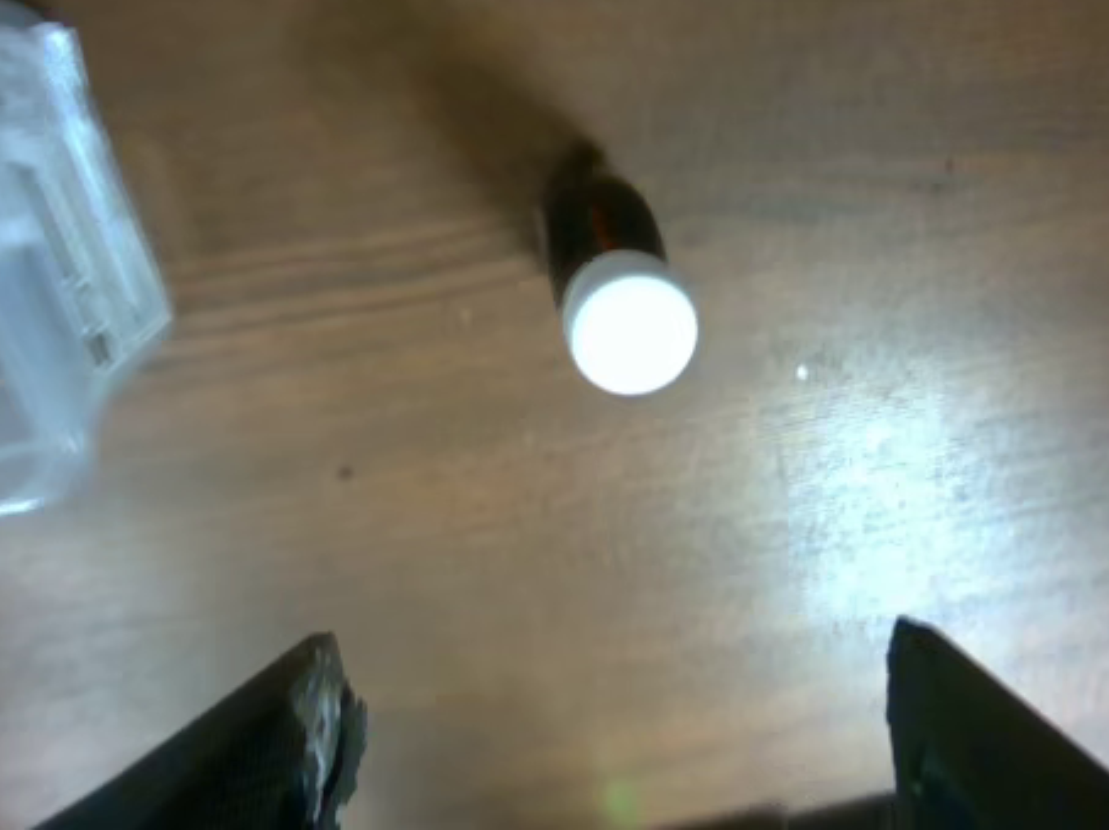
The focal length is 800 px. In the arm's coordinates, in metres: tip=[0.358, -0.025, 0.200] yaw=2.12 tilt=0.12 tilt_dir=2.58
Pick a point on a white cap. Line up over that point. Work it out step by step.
White cap: pixel (627, 307)
Spot straight below the gripper: (528, 271)
Error right in the image ≈ 0.019 m
Error up in the image ≈ 0.018 m (measured parallel to the ground, though from here the point appears below the landing spot)
Image right, in the arm's axes = (cos(yaw), sin(yaw)) = (cos(2.12), sin(2.12)) = (-0.522, 0.853)
Image up, in the arm's axes = (-sin(yaw), cos(yaw)) = (-0.853, -0.522)
Move = error right × image right + error up × image up = 0.019 × (-0.522, 0.853) + 0.018 × (-0.853, -0.522) = (-0.025, 0.007) m
Target = tip + move = (0.358, -0.025) + (-0.025, 0.007) = (0.333, -0.018) m
Length of the move = √((-0.025)² + 0.007²) = 0.026 m
Lined up before the move (within 0.02 m)? 0.026 ≥ 0.02, so no
